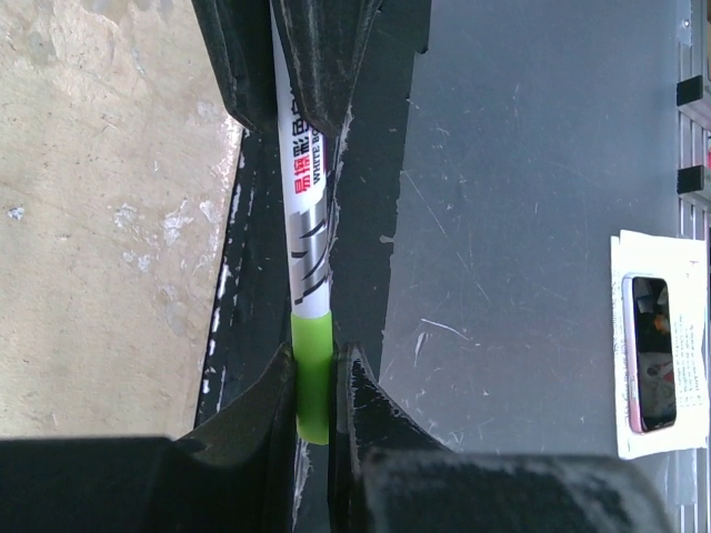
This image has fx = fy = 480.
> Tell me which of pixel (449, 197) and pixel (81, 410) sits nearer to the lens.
Pixel (81, 410).
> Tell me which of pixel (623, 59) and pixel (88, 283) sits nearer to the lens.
Pixel (88, 283).
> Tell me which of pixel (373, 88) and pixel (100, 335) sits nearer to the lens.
Pixel (100, 335).
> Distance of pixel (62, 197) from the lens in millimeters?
224 mm.
